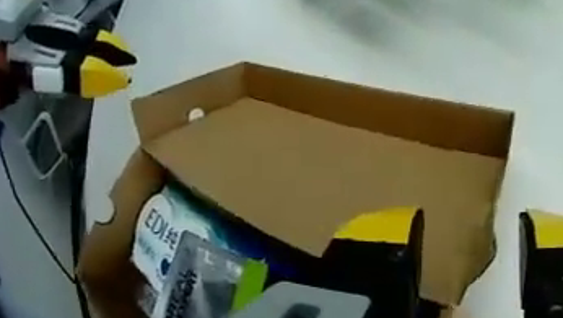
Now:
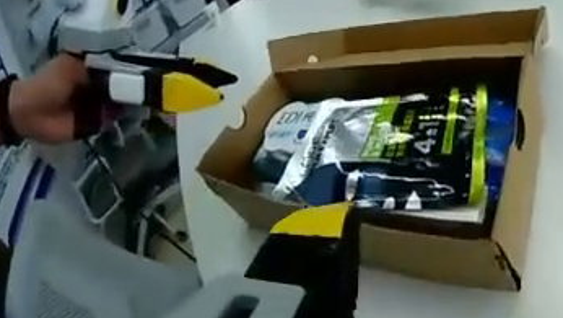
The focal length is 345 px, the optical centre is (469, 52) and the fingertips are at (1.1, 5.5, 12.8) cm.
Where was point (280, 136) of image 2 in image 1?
[146, 251]
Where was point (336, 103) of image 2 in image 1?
[200, 230]
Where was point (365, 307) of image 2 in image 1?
out of view
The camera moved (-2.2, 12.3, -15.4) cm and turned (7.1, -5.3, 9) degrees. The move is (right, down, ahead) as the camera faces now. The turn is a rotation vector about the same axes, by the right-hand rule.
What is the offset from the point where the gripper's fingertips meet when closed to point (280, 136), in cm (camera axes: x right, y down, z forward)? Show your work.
Match in image 1: (146, 251)
Lens distortion: too large to triangulate
Estimated depth ≈ 29.1 cm
Right of the camera ≈ -18.3 cm
Down from the camera ≈ 8.1 cm
From the fingertips = (right, down, depth) − fingertips = (-18.3, 8.1, 29.1) − (1.1, 5.5, 12.8) = (-19.4, 2.6, 16.3) cm
Would the fingertips close on that exact spot? no
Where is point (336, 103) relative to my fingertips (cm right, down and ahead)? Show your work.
Match in image 1: (200, 230)
Lens distortion: too large to triangulate
Estimated depth ≈ 30.9 cm
Right of the camera ≈ -12.8 cm
Down from the camera ≈ 4.9 cm
From the fingertips = (right, down, depth) − fingertips = (-12.8, 4.9, 30.9) − (1.1, 5.5, 12.8) = (-13.9, -0.6, 18.1) cm
Would the fingertips close on that exact spot? no
